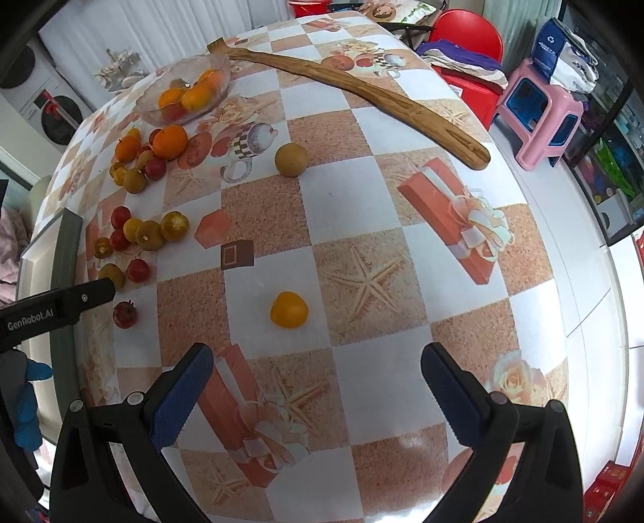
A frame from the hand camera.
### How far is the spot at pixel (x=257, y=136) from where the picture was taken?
The depth is 198 millimeters.

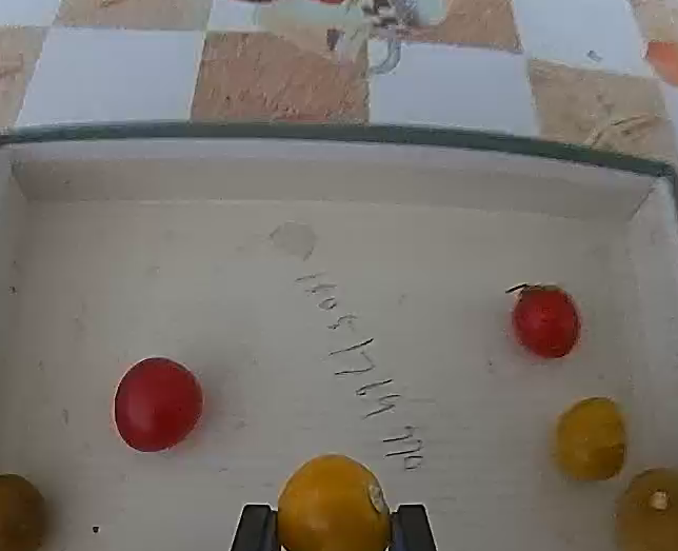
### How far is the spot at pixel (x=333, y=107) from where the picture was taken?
The depth is 228 millimeters.

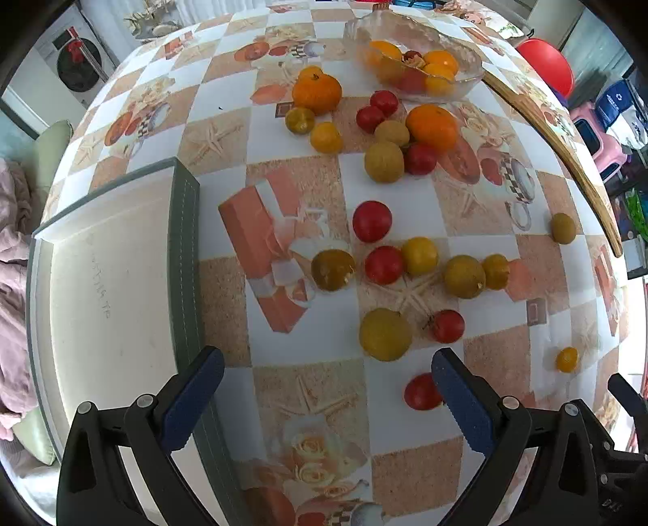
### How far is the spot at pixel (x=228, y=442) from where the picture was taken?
The depth is 125 millimeters.

